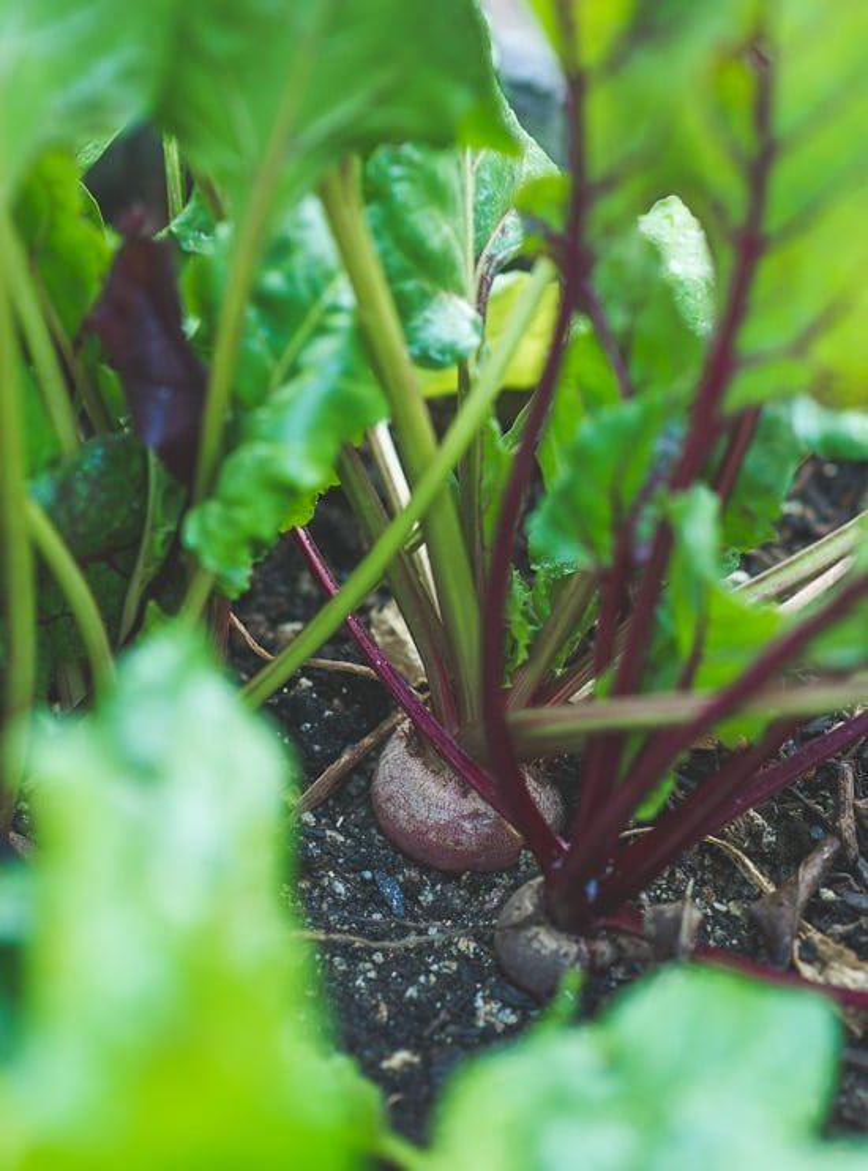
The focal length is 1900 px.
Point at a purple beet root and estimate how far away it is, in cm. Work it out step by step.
Location: (445, 810)
Endpoints: (373, 781), (523, 843)
Size in the image = √((523 - 373)² + (843 - 781)²) = 162 px
Real size ≈ 5.3 cm
Depth = focal length × real size / size in the image = 1900 × 5.3 / 162 = 62.2 cm
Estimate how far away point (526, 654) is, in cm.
60.8
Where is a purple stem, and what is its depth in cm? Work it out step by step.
Location: (513, 499)
Endpoints: (545, 871), (576, 70)
Size in the image = √((576 - 545)² + (871 - 70)²) = 802 px
Real size ≈ 22.2 cm
Depth = focal length × real size / size in the image = 1900 × 22.2 / 802 = 52.6 cm
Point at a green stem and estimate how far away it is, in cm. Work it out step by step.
Location: (240, 297)
Endpoints: (188, 614), (311, 27)
Size in the image = √((311 - 188)² + (614 - 27)²) = 600 px
Real size ≈ 15.4 cm
Depth = focal length × real size / size in the image = 1900 × 15.4 / 600 = 48.8 cm
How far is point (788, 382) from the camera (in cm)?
47.3
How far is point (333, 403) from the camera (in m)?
0.509
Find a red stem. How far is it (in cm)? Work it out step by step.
Location: (422, 710)
Endpoints: (292, 531), (548, 856)
Size in the image = √((548 - 292)² + (856 - 531)²) = 414 px
Real size ≈ 13.1 cm
Depth = focal length × real size / size in the image = 1900 × 13.1 / 414 = 60.1 cm
